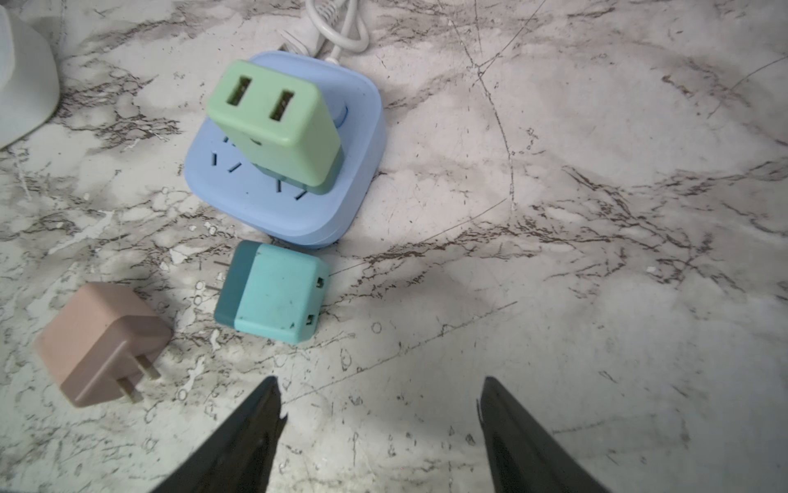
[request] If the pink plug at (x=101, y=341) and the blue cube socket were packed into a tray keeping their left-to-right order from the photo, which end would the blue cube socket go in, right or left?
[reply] right
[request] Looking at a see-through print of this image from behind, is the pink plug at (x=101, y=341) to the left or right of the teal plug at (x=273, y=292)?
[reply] right
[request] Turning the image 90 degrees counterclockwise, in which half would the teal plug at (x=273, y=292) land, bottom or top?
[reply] bottom
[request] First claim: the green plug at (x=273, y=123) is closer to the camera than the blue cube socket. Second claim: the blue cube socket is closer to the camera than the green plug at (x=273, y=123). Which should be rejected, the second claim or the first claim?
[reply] the second claim
